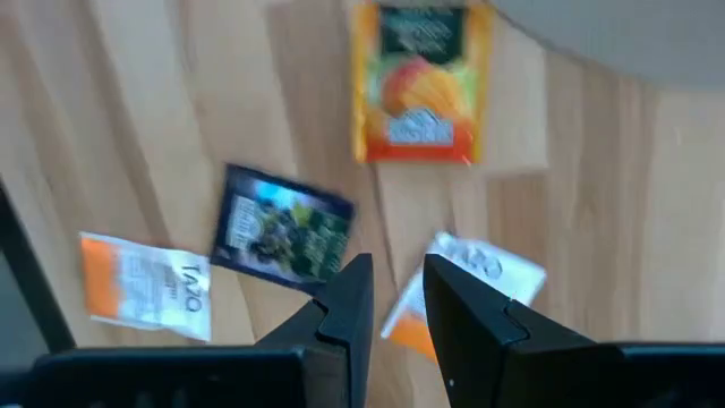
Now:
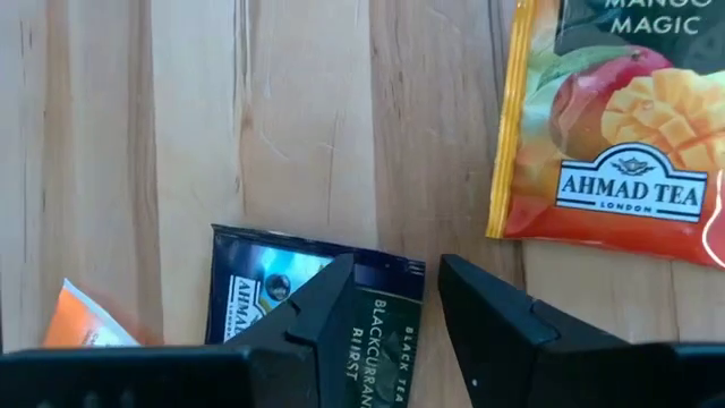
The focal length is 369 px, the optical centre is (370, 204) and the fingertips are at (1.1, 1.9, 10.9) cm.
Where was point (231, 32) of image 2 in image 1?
[170, 35]
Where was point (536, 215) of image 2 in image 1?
[381, 149]
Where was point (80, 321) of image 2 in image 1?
[106, 252]
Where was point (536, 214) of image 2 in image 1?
[381, 148]
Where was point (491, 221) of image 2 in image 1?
[357, 153]
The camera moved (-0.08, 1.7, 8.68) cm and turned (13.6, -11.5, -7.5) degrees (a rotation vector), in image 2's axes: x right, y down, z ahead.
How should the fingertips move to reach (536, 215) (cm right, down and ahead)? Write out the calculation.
In image 1: (381, 149)
Lens distortion: small
Corrected for the turn = (381, 149) rotated by (-13.6, 11.5, 7.5) degrees = (458, 244)
Shift in x = 458 − 536 = -78 px
Pixels from centre = 458 − 370 = 88 px
Depth = (focal length × move right − pixels from centre × move ahead) ÷ shift = (369 × (-0.08) − 88 × 8.68) ÷ (-78) = (-29.52 − 763.84) ÷ (-78) = -793.36 ÷ (-78) = 10.2 cm
Right of the camera = (x − centre x) × depth ÷ focal length = (536 − 370) × 10.2 ÷ 369 = 4.6 cm
Down from the camera = (y − centre y) × depth ÷ focal length = (215 − 204) × 10.2 ÷ 369 = 0.3 cm
Offset = (right, down, depth) − fingertips = (4.6, 0.3, 10.2) − (1.1, 1.9, 10.9) = (3.5, -1.6, -0.7) cm
Would the fingertips close on that exact spot? maybe
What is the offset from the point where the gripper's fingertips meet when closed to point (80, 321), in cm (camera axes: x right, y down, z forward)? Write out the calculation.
In image 1: (106, 252)
Lens distortion: small
Corrected for the turn = (106, 252) rotated by (-13.6, 11.5, 7.5) degrees = (187, 306)
Shift in x = 187 − 80 = 107 px
Pixels from centre = 187 − 370 = -183 px
Depth = (focal length × move right − pixels from centre × move ahead) ÷ shift = (369 × (-0.08) − (-183) × 8.68) ÷ 107 = (-29.52 − (-1588.44)) ÷ 107 = 1558.92 ÷ 107 = 14.6 cm
Right of the camera = (x − centre x) × depth ÷ focal length = (80 − 370) × 14.6 ÷ 369 = -11.5 cm
Down from the camera = (y − centre y) × depth ÷ focal length = (321 − 204) × 14.6 ÷ 369 = 4.6 cm
Offset = (right, down, depth) − fingertips = (-11.5, 4.6, 14.6) − (1.1, 1.9, 10.9) = (-12.6, 2.7, 3.7) cm
Would the fingertips close on that exact spot? no
